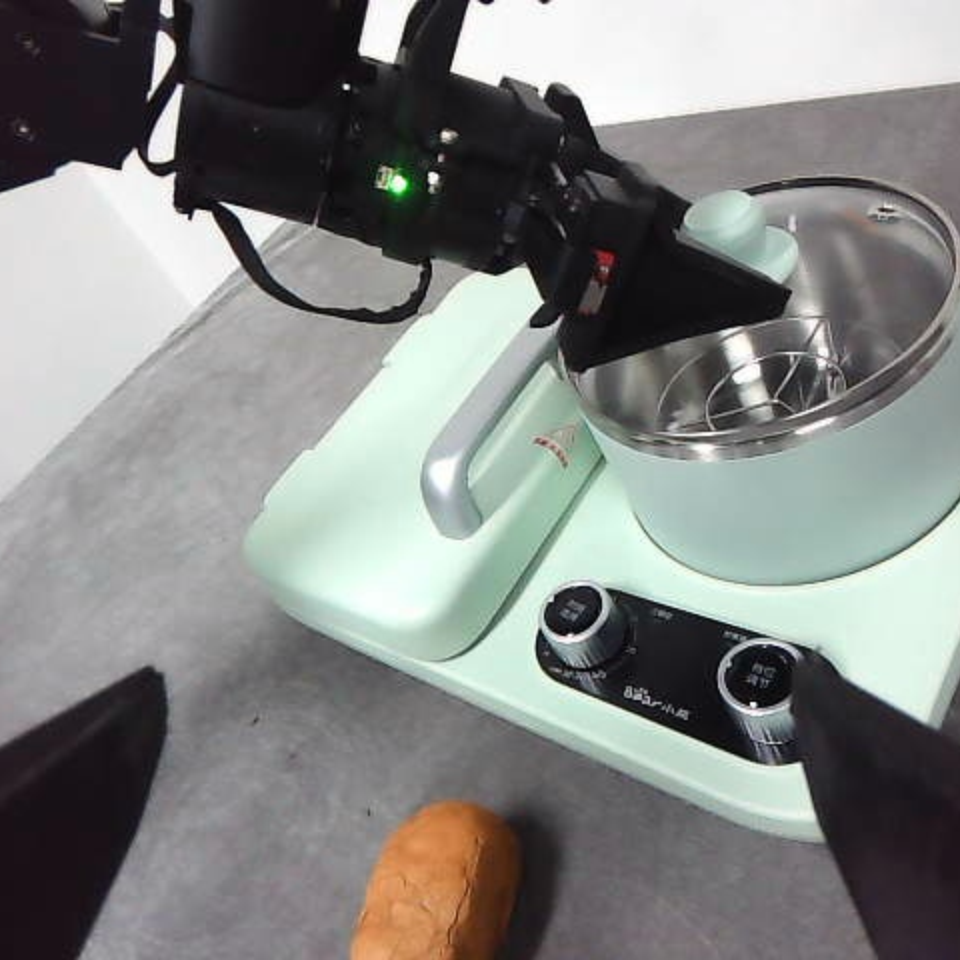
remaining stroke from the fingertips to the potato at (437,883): 175 mm.
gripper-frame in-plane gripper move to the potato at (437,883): 17 mm left, 211 mm down.
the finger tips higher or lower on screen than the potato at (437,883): Higher.
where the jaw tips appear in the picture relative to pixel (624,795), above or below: Above.
